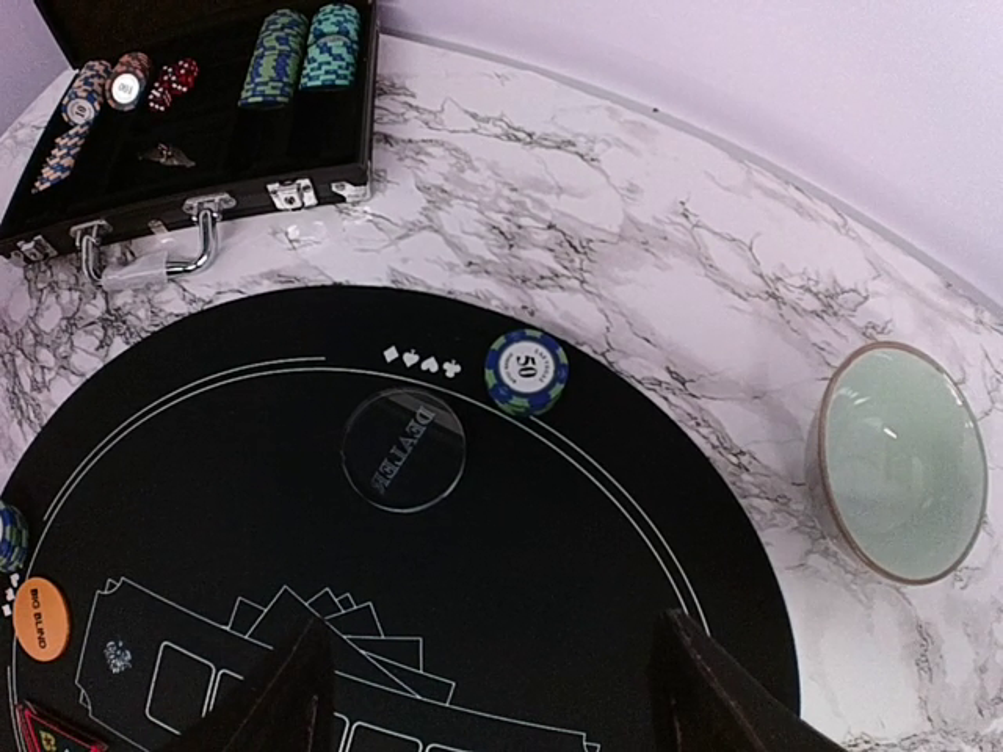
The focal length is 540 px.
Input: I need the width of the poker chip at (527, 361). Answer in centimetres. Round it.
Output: Somewhere near 4 cm.
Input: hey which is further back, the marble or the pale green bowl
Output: That's the marble.
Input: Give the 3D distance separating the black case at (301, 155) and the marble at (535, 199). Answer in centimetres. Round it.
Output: Best guess: 15 cm.
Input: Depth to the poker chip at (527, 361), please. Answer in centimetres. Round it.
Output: About 26 cm from the camera.
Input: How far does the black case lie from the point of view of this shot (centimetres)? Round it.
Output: It's roughly 31 cm from the lens.
